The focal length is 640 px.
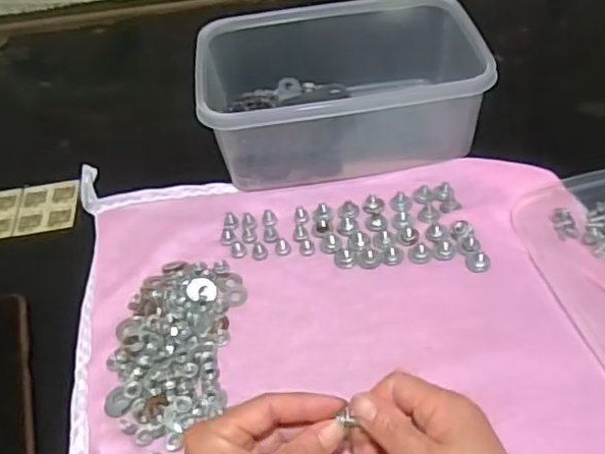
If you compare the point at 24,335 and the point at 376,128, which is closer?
the point at 24,335

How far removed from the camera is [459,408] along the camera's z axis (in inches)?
13.22

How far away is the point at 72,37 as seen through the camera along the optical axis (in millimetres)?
766

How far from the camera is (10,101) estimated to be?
67.7 centimetres

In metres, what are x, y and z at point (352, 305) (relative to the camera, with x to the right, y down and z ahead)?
(0.037, 0.058, 0.464)

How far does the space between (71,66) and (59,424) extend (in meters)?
0.439

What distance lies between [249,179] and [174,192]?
2.59 inches

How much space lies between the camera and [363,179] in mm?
548

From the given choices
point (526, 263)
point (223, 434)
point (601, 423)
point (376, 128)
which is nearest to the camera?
point (223, 434)

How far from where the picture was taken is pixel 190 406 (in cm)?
41.7

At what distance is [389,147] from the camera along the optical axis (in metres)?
0.565

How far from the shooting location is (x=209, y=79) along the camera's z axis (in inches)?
23.46

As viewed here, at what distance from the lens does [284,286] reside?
484 millimetres

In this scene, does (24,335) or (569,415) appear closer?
(569,415)

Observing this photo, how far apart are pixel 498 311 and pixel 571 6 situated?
49.4cm

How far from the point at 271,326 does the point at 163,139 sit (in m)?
0.283

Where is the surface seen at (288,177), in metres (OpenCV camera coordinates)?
(-0.012, -0.043, 0.556)

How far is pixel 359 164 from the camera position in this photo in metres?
0.557

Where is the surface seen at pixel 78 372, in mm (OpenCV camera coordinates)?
(-154, 100, 450)

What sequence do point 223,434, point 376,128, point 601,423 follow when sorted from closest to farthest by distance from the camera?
point 223,434
point 601,423
point 376,128

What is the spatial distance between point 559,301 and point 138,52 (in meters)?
0.535

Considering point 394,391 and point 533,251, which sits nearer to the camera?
point 394,391

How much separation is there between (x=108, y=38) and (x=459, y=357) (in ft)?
1.859
